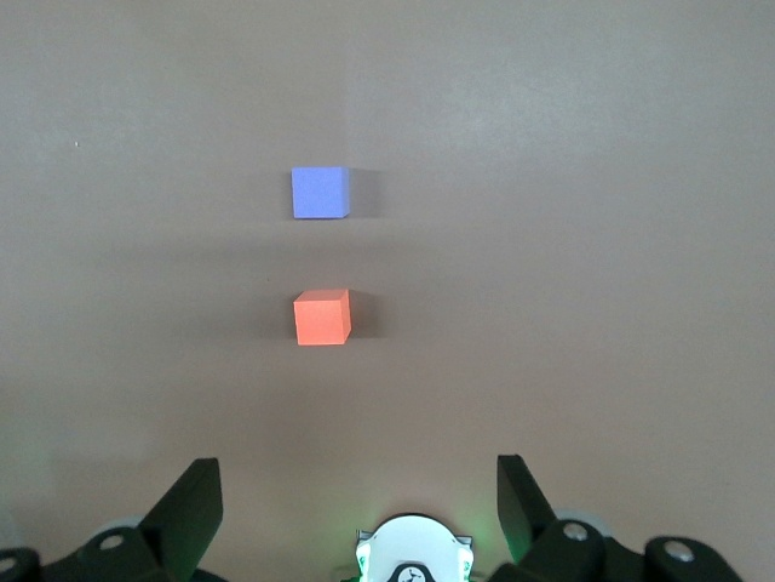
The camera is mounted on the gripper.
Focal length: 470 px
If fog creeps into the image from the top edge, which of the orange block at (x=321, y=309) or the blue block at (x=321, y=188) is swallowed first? The blue block.
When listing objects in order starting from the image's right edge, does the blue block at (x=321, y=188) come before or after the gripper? After.
